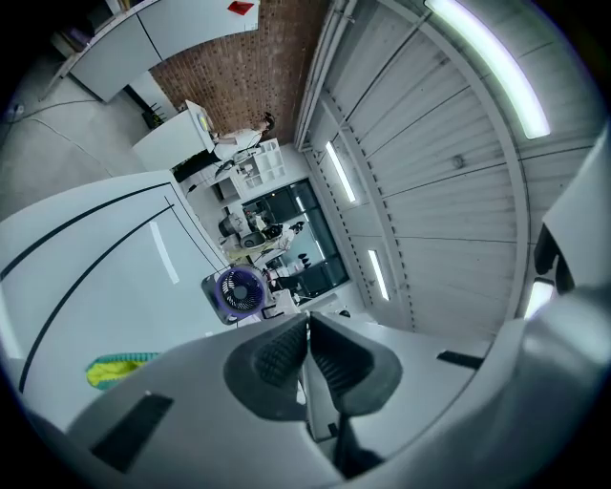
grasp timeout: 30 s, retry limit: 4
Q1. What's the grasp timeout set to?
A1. The grasp timeout is set to 30 s.

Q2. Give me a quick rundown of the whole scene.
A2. It's a wide fisheye view, tilted sideways, of an indoor workspace with white tables, a brick wall and a pale panelled ceiling with strip lights. A dark two-fingered gripper is in the foreground, with a fan and a yellow-green item on the table. People and shelving are visible further back.

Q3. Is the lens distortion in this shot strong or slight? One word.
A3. Strong

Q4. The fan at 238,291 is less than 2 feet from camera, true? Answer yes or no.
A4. yes

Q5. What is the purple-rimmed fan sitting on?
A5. It's sitting on the white table.

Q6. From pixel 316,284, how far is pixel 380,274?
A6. 6.7 feet

